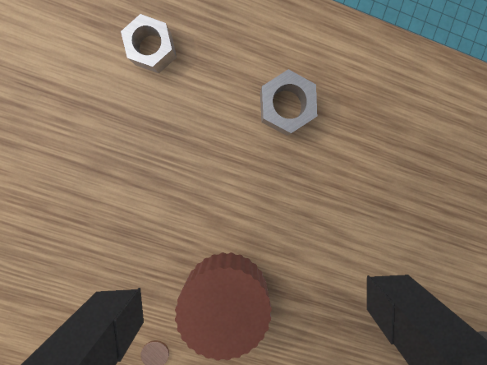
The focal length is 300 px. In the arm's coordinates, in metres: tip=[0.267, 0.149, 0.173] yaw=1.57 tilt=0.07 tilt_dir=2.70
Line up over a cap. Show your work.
Cap: at (223, 307)
Where the gripper would land: (249, 236)
Offset right in the image: about -0.017 m
Offset up in the image: about -0.033 m
Image right, in the arm's axes = (cos(yaw), sin(yaw)) = (cos(1.57), sin(1.57)) = (0.001, 1.000)
Image up, in the arm's axes = (-sin(yaw), cos(yaw)) = (-1.000, 0.001)
Move = offset right * image right + offset up * image up = -0.017 * (0.001, 1.000) + (-0.033) * (-1.000, 0.001) = (0.033, -0.017) m
New position = tip + move = (0.267, 0.149) + (0.033, -0.017) = (0.300, 0.132) m
Distance to move = sqrt(0.033^2 + (-0.017)^2) = 0.037 m
Lined up before moving (within 0.02 m)? 0.037 >= 0.02, so no
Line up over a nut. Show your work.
Nut: at (295, 87)
Where the gripper would land: (249, 236)
Offset right in the image: about 0.032 m
Offset up in the image: about 0.092 m
Image right, in the arm's axes = (cos(yaw), sin(yaw)) = (cos(1.57), sin(1.57)) = (0.001, 1.000)
Image up, in the arm's axes = (-sin(yaw), cos(yaw)) = (-1.000, 0.001)
Move = offset right * image right + offset up * image up = 0.032 * (0.001, 1.000) + 0.092 * (-1.000, 0.001) = (-0.092, 0.032) m
New position = tip + move = (0.267, 0.149) + (-0.092, 0.032) = (0.175, 0.181) m
Distance to move = sqrt((-0.092)^2 + 0.032^2) = 0.097 m
Lined up before moving (within 0.02 m)? 0.097 >= 0.02, so no
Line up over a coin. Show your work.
Coin: at (154, 354)
Where the gripper would land: (249, 236)
Offset right in the image: about -0.065 m
Offset up in the image: about -0.074 m
Image right, in the arm's axes = (cos(yaw), sin(yaw)) = (cos(1.57), sin(1.57)) = (0.001, 1.000)
Image up, in the arm's axes = (-sin(yaw), cos(yaw)) = (-1.000, 0.001)
Move = offset right * image right + offset up * image up = -0.065 * (0.001, 1.000) + (-0.074) * (-1.000, 0.001) = (0.074, -0.065) m
New position = tip + move = (0.267, 0.149) + (0.074, -0.065) = (0.341, 0.084) m
Distance to move = sqrt(0.074^2 + (-0.065)^2) = 0.098 m
Lined up before moving (within 0.02 m)? 0.098 >= 0.02, so no
